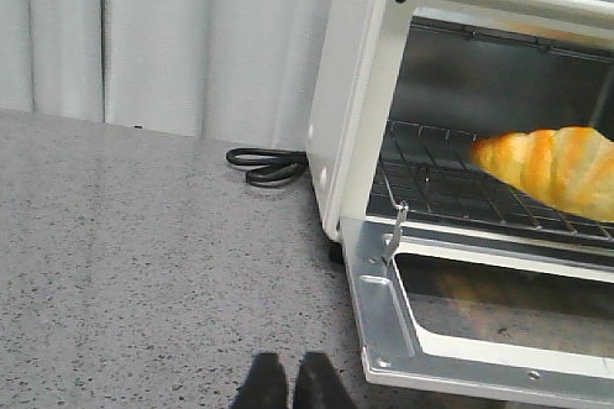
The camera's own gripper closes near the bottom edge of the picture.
Can you see if the bread is left of the fingertips? Reply YES or NO. NO
Given the gripper's current pointing direction, how far ahead of the fingertips is the bread? Measure in centimeters. ~27.2 cm
